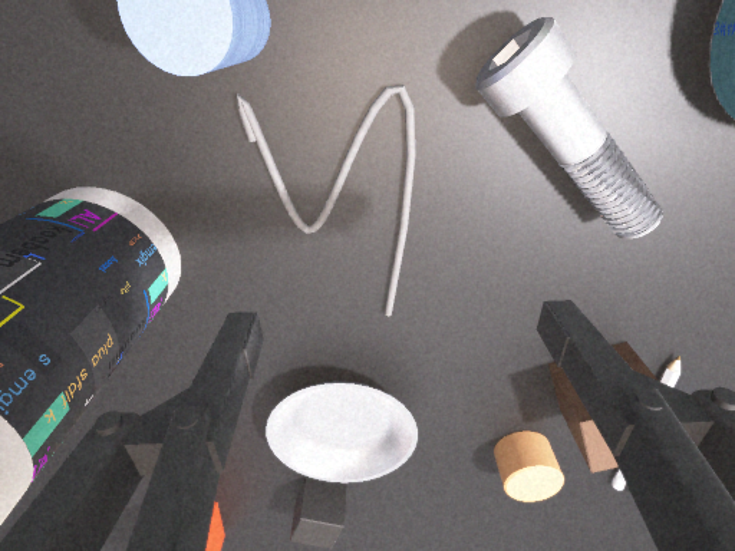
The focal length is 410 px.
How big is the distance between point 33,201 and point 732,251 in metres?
0.33

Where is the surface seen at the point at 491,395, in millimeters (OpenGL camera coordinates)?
(76, -73, -253)

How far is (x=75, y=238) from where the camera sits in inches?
6.00

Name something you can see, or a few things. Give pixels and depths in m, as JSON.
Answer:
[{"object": "cylinder", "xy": [195, 32], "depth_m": 0.112}, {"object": "block", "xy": [319, 512], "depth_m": 0.277}, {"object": "bowl", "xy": [342, 432], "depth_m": 0.265}, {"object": "bolt", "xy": [567, 124], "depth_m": 0.147}]

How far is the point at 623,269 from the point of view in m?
0.21

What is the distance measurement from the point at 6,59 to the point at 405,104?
155 mm

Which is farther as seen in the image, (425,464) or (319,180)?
(425,464)

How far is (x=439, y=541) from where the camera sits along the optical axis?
1.120 feet

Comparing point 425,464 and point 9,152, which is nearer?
point 9,152

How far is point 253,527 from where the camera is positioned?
33.1 centimetres

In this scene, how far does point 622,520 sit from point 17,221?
426mm

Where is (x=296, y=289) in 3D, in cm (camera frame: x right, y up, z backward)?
(-3.7, -0.7, -21.3)

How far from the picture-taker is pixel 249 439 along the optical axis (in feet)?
0.90

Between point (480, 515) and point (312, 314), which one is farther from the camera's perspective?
point (480, 515)

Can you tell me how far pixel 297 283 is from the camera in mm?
212

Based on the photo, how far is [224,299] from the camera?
0.22 m

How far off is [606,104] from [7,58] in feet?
0.77

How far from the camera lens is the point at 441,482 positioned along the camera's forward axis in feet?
0.98
